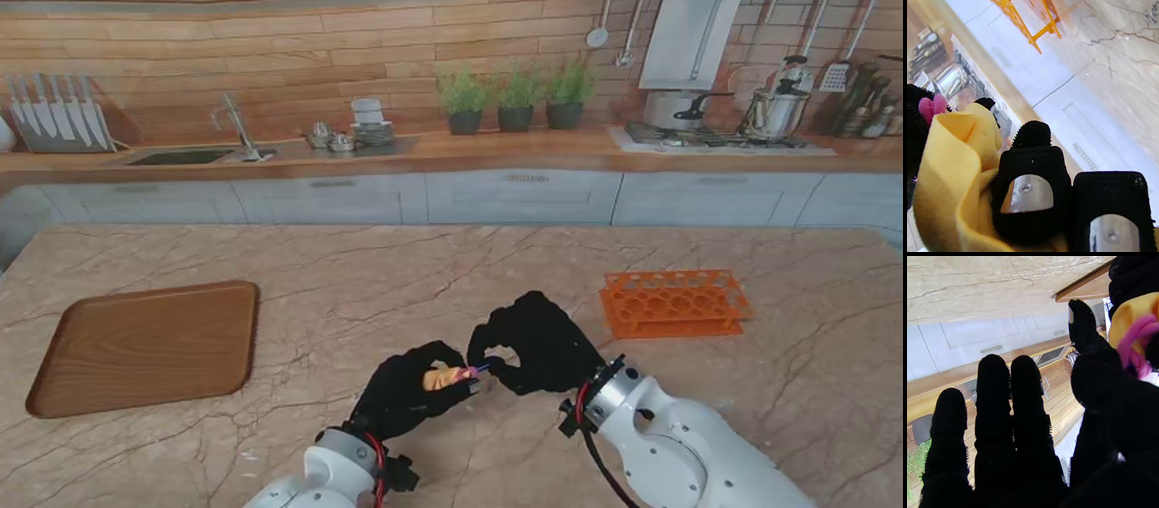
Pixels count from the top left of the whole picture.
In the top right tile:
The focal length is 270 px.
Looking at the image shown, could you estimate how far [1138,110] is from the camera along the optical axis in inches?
14.24

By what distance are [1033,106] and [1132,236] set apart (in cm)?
56.8

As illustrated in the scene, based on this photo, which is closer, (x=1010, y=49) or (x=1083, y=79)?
(x=1083, y=79)

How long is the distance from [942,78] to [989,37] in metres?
0.16

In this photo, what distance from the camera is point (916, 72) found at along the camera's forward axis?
0.77m

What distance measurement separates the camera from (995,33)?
74.2cm

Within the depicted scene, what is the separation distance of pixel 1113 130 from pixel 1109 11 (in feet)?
1.07

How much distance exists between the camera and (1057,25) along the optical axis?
1.481ft

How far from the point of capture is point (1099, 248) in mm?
62

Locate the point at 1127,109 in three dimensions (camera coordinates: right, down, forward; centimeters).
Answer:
(14.7, -2.5, 40.9)

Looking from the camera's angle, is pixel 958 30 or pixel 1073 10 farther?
pixel 958 30

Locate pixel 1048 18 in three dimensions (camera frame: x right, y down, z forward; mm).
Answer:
(25, -165, 429)

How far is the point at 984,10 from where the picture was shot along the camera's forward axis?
785 millimetres

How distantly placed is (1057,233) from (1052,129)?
0.52m

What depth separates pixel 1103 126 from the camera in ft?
1.80

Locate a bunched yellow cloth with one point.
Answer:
[959,186]

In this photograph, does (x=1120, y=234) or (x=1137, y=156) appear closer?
(x=1120, y=234)

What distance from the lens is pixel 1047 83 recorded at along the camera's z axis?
24.98 inches
